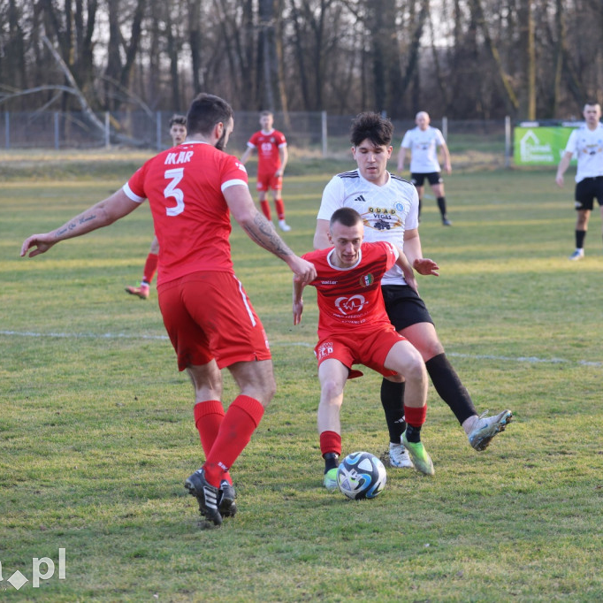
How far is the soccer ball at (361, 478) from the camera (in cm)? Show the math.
Edge pixels: (336, 475), (386, 475)
True size ≈ 24.9 cm
Size in pixels = 386 - 336 = 50 px
Focal length ≈ 1770 px
Distance from the camera = focal length · true size / size in pixels = 1770 · 24.9 / 50 = 881.5 cm
